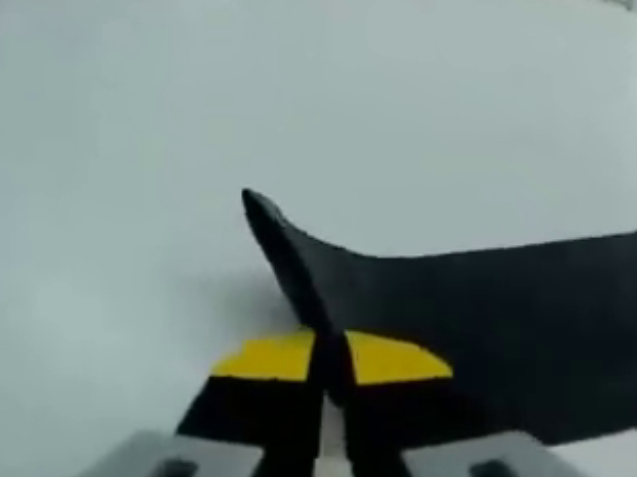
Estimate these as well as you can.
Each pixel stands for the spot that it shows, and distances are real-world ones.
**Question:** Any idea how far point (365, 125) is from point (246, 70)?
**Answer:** 0.136 m.

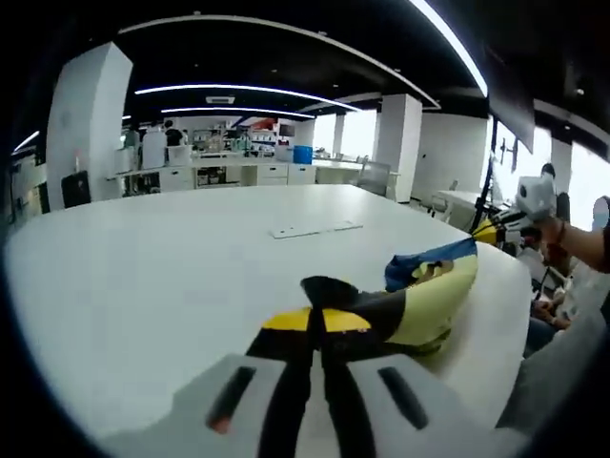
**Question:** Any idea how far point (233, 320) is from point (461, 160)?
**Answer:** 5.044 m.

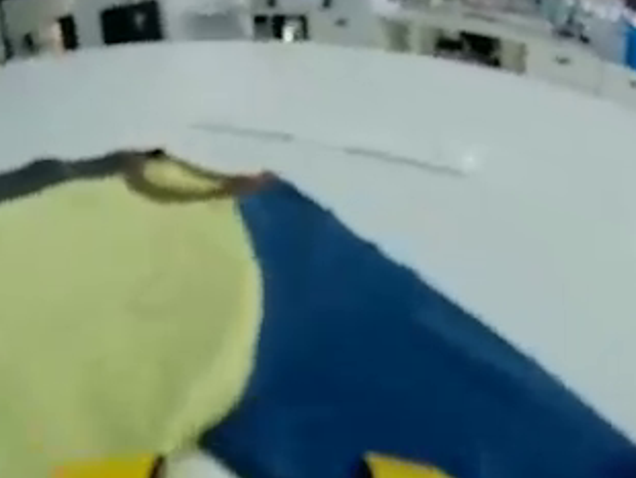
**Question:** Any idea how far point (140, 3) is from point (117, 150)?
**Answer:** 2.466 m.

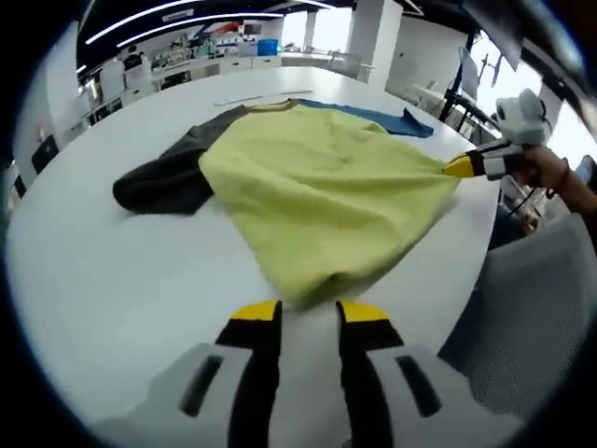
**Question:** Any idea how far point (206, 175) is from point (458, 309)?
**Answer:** 0.290 m.

